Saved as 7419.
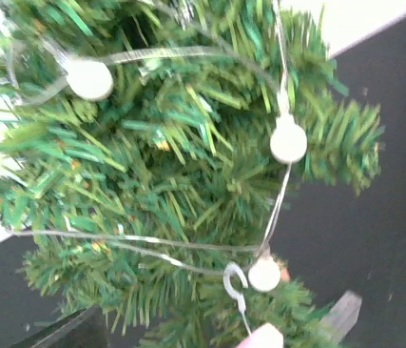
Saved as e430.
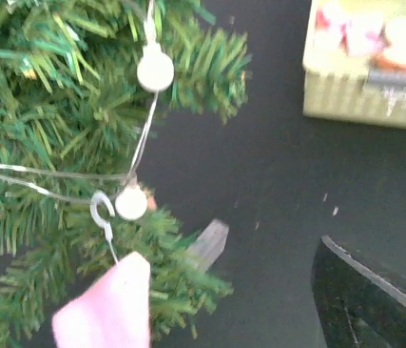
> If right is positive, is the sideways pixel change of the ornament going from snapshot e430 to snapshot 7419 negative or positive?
positive
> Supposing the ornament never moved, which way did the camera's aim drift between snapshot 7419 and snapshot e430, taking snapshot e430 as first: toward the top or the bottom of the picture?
the top
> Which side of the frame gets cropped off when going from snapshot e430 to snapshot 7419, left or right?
right
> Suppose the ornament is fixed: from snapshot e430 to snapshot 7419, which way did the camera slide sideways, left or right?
left
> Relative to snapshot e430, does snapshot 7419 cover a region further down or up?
up
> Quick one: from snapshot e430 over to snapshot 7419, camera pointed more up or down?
up
